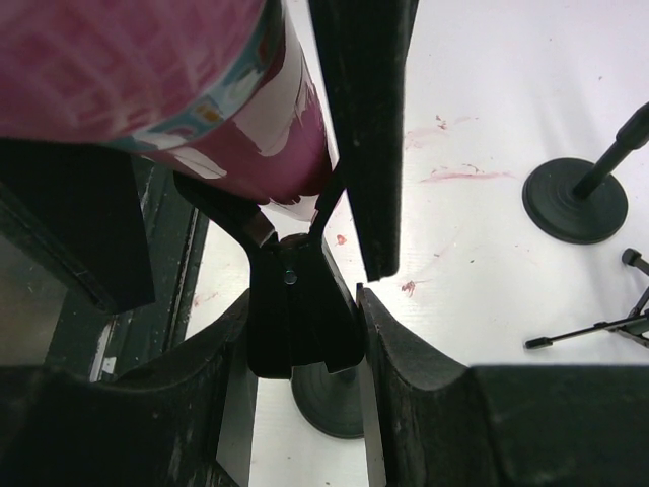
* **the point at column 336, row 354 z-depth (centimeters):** 13.0
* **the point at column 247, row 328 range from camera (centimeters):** 11.3
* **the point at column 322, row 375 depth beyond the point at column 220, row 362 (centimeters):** 29.7
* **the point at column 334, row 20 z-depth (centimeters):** 4.4
